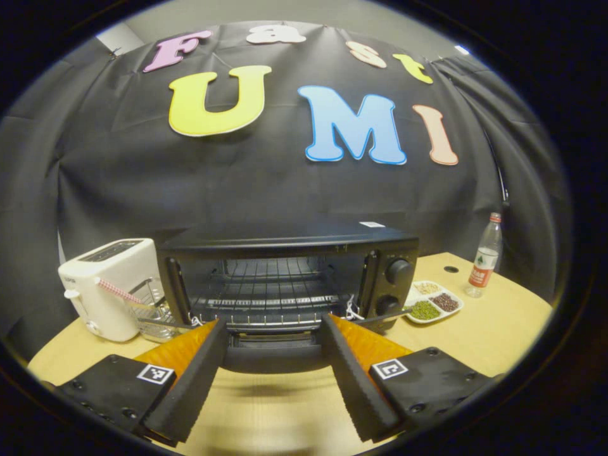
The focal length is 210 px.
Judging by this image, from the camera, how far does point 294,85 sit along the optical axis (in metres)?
0.51

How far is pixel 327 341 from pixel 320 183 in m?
0.49

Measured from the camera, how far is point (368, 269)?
243 millimetres

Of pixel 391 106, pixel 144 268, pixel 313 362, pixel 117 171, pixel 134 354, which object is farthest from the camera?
pixel 391 106

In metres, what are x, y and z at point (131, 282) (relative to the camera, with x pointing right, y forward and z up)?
(-0.297, 0.248, -0.110)

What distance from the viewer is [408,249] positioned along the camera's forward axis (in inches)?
9.25

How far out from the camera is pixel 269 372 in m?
0.12

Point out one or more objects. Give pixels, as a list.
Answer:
- open electric oven [285,272]

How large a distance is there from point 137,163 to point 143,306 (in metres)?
0.49

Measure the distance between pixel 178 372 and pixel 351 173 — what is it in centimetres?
60.8

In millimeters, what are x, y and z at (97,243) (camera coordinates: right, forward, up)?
(-706, 425, -57)

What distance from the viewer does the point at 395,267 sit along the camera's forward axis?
23.1 cm

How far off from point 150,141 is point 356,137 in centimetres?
63.2

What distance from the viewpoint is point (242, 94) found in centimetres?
47.0

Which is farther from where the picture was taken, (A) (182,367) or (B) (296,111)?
(B) (296,111)

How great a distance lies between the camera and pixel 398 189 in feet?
1.99

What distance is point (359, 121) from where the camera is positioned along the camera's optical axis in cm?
56.1

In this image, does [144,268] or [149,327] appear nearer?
[149,327]
